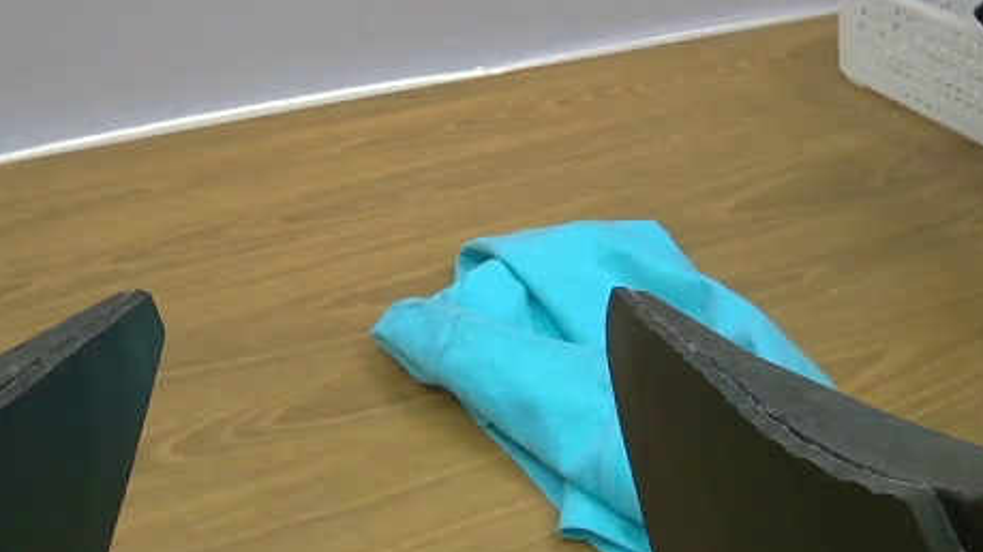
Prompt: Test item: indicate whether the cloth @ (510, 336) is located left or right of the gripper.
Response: That's right.

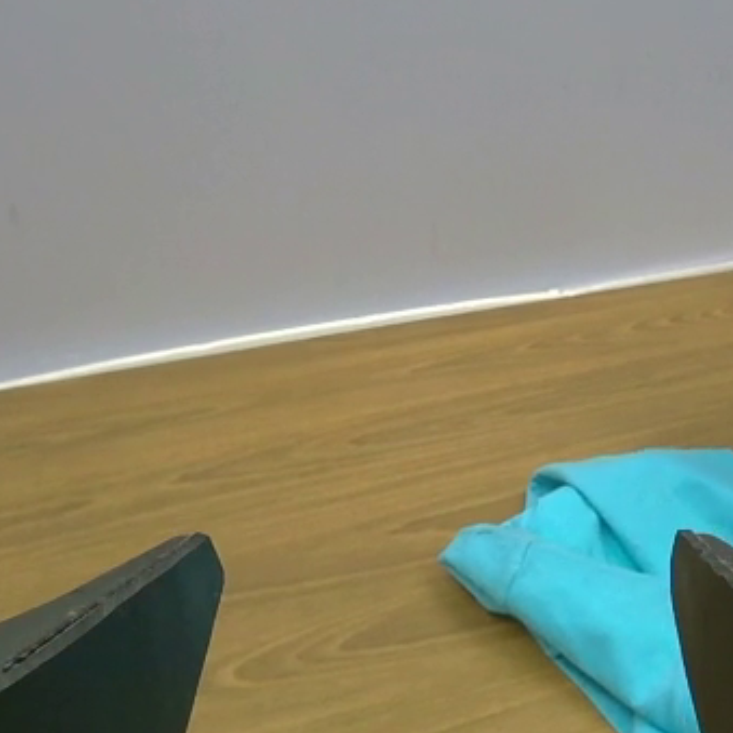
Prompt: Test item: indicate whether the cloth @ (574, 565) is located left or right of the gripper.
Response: That's right.

